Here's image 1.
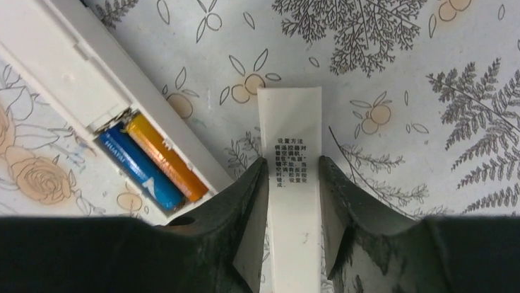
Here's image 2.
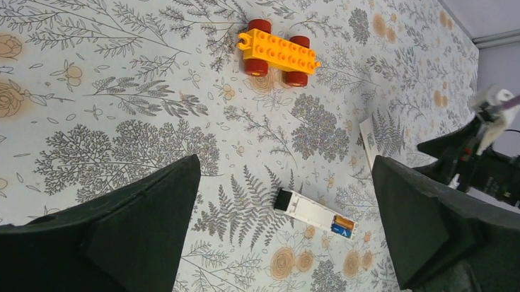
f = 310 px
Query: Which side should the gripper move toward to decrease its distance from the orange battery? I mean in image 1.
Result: left
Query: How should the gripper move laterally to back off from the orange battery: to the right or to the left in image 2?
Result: left
